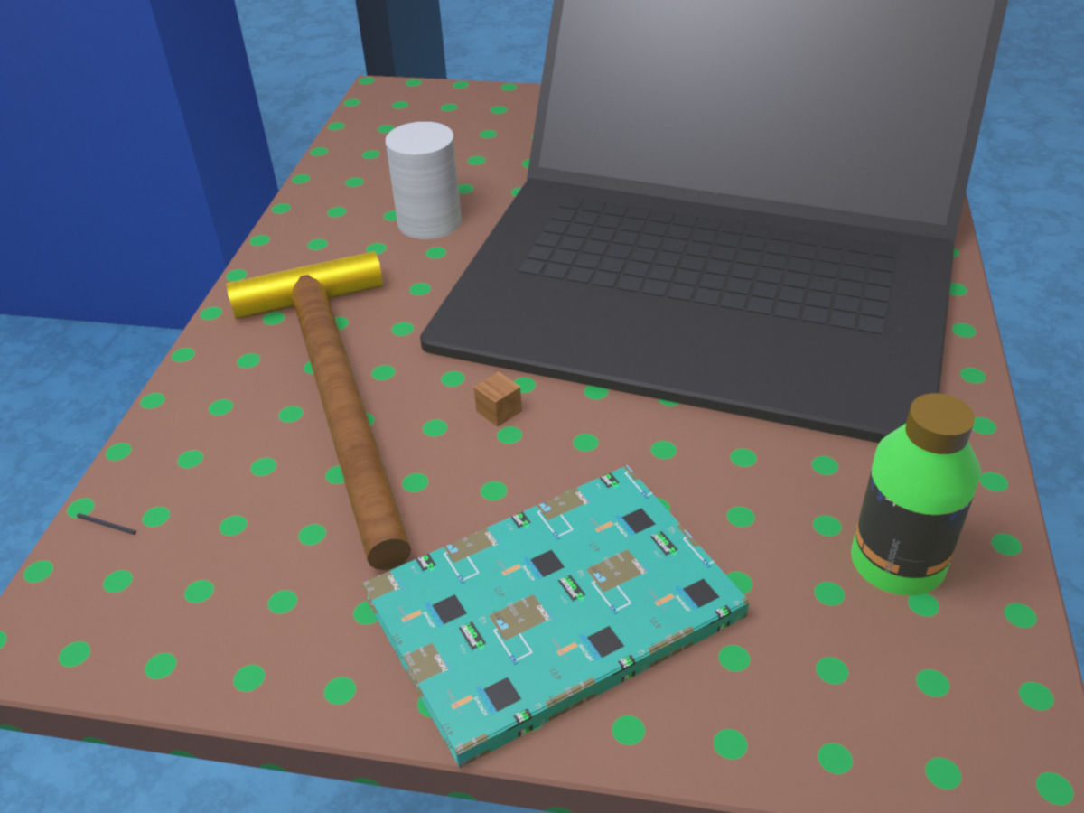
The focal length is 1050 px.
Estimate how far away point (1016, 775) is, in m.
0.485
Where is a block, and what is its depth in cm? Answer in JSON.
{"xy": [498, 398], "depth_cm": 66.1}
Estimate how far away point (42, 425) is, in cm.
171.0
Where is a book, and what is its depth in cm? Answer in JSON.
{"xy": [549, 611], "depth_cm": 54.7}
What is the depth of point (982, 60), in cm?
77.1
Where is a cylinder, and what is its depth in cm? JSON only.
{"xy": [424, 179], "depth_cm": 80.3}
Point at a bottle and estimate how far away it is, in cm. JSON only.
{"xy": [918, 498], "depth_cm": 51.4}
